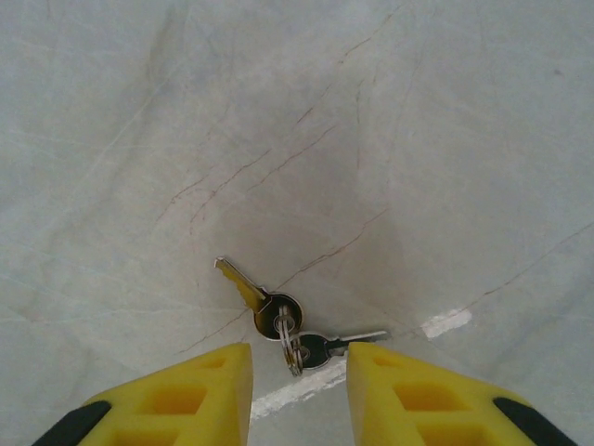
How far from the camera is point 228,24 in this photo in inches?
3.37

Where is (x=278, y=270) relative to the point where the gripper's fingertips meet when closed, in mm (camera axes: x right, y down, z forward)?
(-5, -22, 8)

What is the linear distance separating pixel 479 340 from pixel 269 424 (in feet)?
0.226

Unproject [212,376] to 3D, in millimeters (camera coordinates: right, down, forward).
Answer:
(-16, 31, 74)

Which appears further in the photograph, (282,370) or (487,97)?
(282,370)

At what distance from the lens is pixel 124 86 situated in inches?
3.54

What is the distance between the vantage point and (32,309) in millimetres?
107

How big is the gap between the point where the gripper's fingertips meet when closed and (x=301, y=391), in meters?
0.025

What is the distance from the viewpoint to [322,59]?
0.285 ft

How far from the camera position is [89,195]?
9.8cm

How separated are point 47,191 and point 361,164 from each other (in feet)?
0.276

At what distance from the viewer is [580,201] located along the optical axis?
0.307 feet

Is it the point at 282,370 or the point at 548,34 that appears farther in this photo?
the point at 282,370

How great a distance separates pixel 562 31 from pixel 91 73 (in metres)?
0.113

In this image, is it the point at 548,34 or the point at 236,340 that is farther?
the point at 236,340

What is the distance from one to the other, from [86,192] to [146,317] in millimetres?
39

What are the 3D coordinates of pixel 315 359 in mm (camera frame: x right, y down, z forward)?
(7, 39, 106)

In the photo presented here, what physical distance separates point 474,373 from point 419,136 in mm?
72

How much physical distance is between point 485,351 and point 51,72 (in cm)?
13.9

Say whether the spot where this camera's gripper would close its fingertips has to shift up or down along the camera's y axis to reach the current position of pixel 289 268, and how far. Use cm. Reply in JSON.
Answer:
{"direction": "up", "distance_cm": 2.3}

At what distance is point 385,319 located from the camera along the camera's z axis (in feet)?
0.341

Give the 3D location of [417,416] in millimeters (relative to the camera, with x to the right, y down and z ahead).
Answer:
(20, 32, 59)

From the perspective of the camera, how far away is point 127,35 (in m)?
0.087

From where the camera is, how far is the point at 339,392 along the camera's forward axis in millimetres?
111

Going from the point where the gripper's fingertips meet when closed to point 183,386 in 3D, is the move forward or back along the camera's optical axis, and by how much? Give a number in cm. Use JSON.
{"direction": "back", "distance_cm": 2.1}
